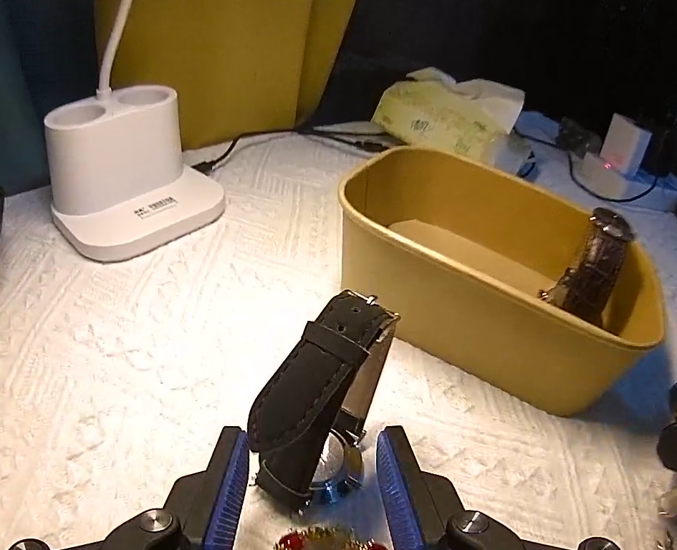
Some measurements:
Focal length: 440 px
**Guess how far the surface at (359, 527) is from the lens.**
Looks like 13.2 centimetres.

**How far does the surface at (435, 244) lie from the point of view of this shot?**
That's 26.6 centimetres.

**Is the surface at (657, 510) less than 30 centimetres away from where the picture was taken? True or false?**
true

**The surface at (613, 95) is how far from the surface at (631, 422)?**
I'd say 92.7 centimetres.

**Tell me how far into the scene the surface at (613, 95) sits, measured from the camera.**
Its depth is about 80.6 centimetres.

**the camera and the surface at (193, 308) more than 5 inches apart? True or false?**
true

